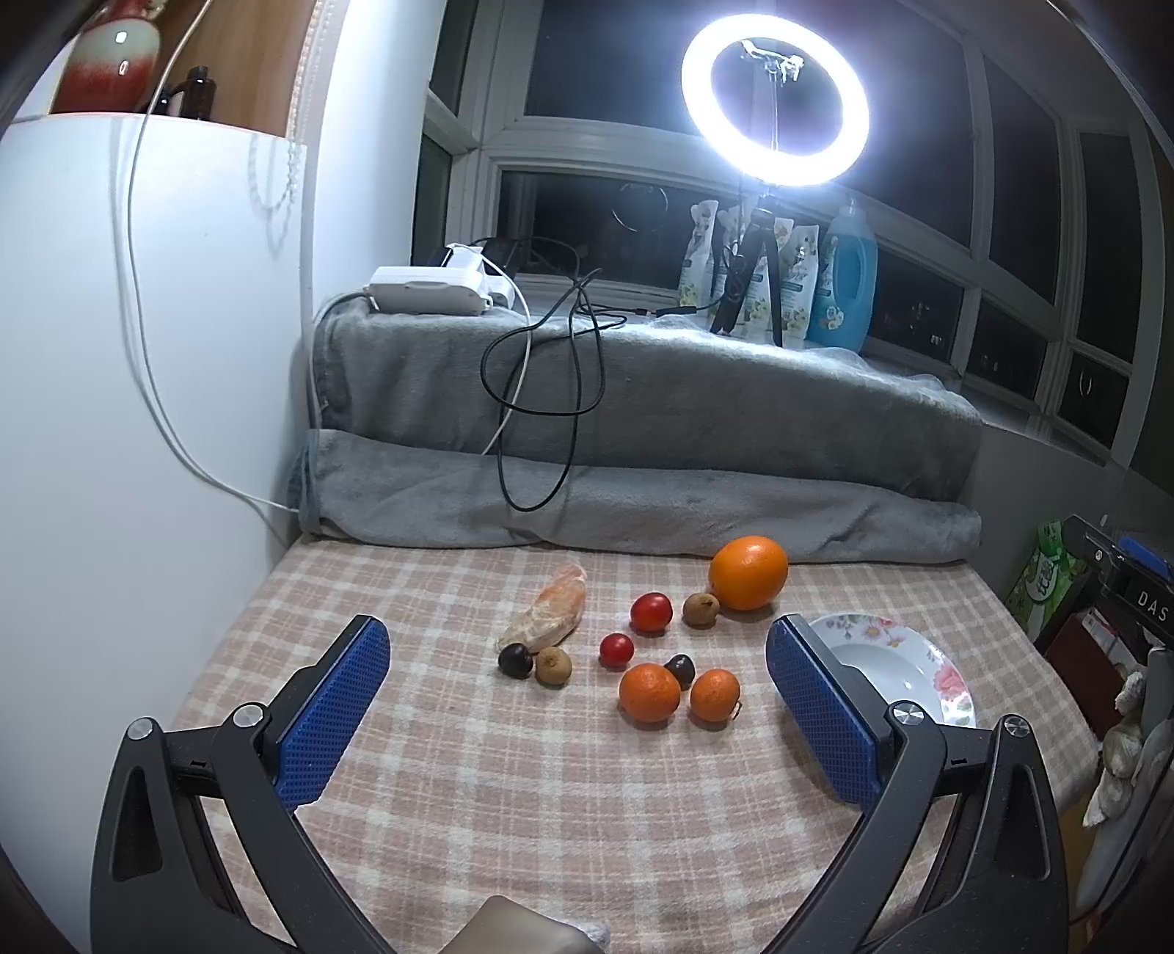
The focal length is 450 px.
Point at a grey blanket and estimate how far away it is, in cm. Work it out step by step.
Pixel: (711, 439)
Edge pixels: (634, 551), (651, 326)
Span in pixels = sqrt((651 - 634)^2 + (551 - 326)^2) = 226 px
Physical span: about 21.6 cm
Distance = focal length * physical span / span in pixels = 450 * 21.6 / 226 = 43.0 cm
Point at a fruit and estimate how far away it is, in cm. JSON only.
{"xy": [748, 571], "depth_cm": 35.0}
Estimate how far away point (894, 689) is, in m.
0.28
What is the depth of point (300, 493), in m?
0.37
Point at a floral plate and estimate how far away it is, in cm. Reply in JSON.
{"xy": [899, 660], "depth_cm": 29.3}
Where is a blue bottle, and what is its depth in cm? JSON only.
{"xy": [841, 312], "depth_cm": 65.9}
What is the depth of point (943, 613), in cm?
36.9
